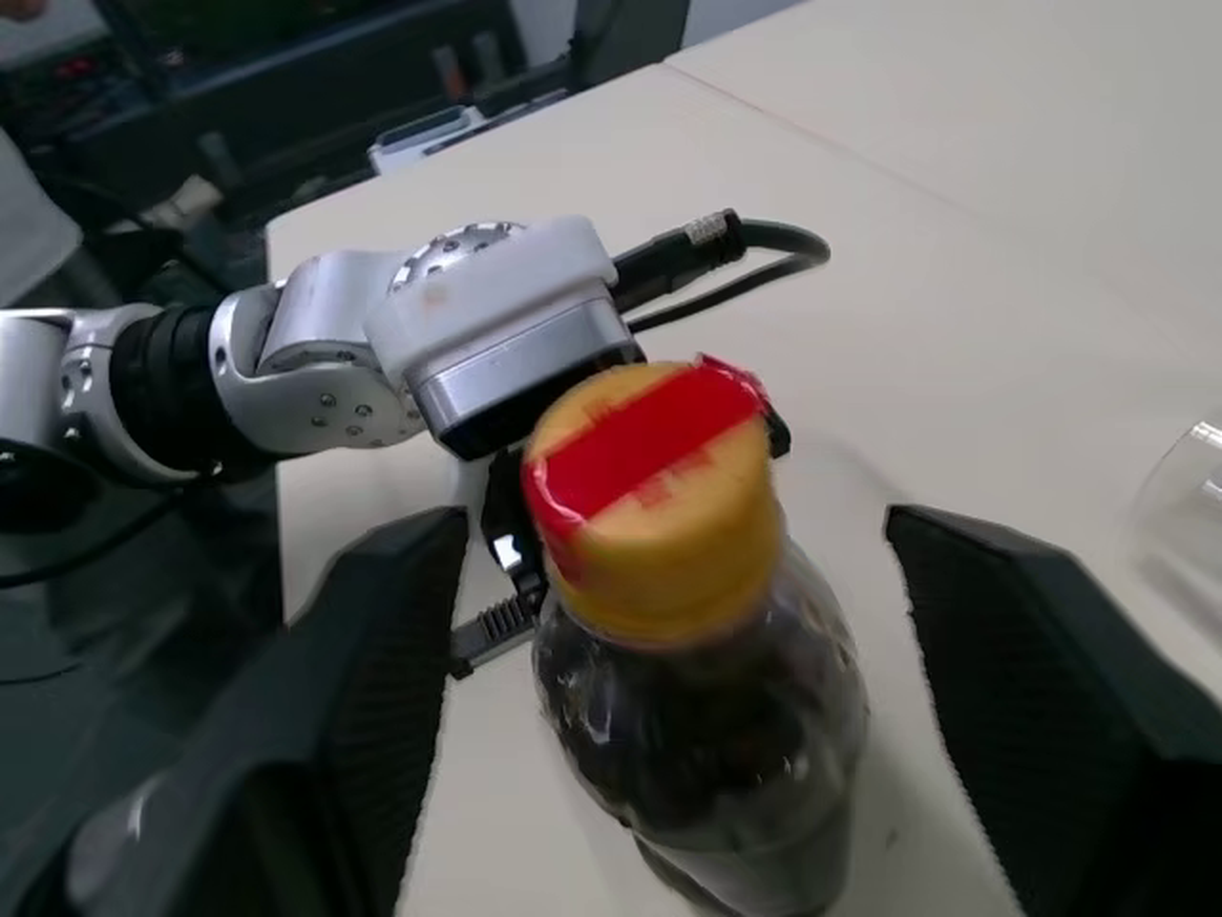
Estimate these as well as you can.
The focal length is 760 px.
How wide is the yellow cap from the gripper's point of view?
About 0.026 m.
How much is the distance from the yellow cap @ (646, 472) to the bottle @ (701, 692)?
About 0.036 m.
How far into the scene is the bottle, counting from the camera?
About 0.101 m.
